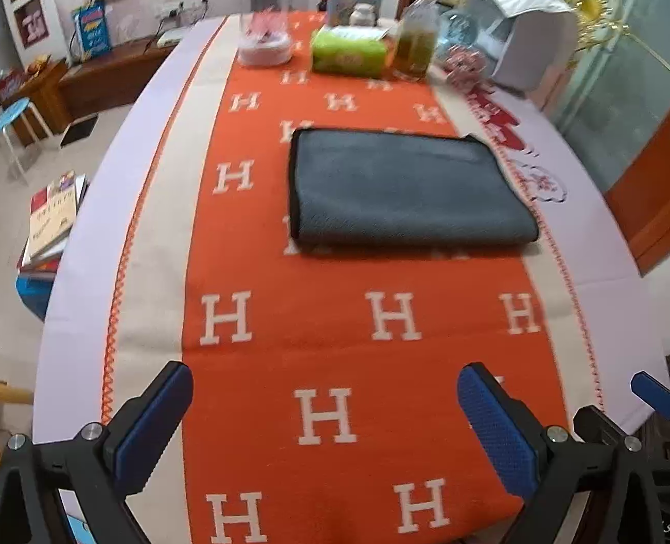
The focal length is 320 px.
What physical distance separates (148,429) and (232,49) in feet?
2.42

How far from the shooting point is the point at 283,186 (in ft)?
1.15

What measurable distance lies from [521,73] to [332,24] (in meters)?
0.48

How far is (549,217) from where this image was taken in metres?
0.39

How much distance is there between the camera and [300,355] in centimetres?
26.1

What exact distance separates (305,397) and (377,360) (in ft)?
0.23

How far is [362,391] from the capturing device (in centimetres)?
25.2

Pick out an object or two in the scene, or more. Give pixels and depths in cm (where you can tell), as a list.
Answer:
- towel [405, 189]: 35.5 cm
- glass dome [264, 28]
- green tissue pack [349, 53]: 46.8 cm
- orange runner [349, 349]: 26.8 cm
- table [82, 246]: 28.3 cm

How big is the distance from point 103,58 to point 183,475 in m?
2.49

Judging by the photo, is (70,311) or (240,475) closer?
(240,475)

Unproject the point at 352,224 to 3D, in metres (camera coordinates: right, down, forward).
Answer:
(0.017, -0.045, 0.298)

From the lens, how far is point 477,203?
35.7cm

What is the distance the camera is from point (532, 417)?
0.07 metres

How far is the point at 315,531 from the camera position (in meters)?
0.19

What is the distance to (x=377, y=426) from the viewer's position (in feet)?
0.78

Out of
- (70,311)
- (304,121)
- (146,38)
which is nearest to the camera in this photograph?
(70,311)

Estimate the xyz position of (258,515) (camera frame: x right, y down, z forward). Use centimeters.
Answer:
(-5.8, 19.2, 19.0)

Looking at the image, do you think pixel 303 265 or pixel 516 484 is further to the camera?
pixel 303 265
